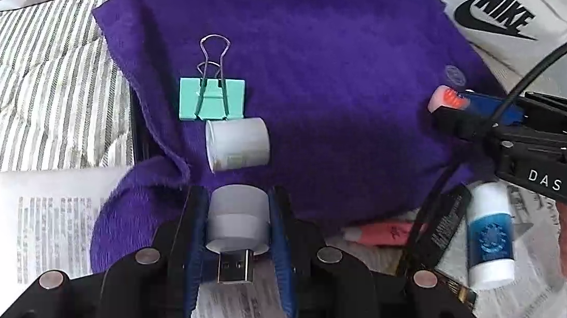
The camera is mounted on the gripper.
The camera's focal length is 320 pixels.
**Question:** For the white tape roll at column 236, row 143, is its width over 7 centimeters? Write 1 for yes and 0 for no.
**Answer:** 0

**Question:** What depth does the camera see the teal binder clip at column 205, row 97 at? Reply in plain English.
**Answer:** Roughly 20.2 centimeters.

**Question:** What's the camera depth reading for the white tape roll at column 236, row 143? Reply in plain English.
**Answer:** 17.1 centimeters or so.

